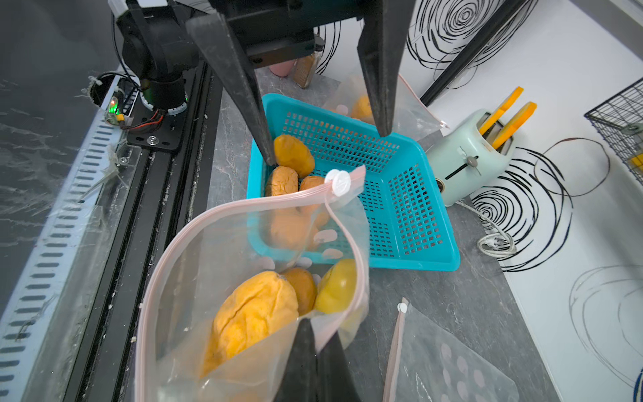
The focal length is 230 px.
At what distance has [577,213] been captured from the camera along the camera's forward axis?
1.570 feet

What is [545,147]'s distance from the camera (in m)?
0.54

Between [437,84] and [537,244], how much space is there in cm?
54.5

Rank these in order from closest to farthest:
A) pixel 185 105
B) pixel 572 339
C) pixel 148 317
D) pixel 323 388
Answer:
pixel 323 388
pixel 148 317
pixel 185 105
pixel 572 339

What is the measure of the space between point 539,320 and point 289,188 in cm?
62.9

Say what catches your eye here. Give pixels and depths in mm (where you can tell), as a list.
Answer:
- potato (294, 155): 393 mm
- white slider (340, 181)

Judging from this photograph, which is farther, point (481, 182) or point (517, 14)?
point (517, 14)

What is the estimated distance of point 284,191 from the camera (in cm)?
36.0

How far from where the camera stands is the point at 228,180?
0.39 meters

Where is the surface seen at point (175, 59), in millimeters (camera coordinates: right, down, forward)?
(-197, -185, 316)

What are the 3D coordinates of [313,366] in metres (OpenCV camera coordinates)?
(0.000, 0.048, 0.069)

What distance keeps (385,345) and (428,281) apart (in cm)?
16.7

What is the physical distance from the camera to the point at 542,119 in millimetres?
550

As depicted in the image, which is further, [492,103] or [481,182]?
[492,103]

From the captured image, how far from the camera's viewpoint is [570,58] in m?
0.52

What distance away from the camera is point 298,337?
80 millimetres

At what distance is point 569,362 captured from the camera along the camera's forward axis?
0.46m

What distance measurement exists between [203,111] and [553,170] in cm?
78.3
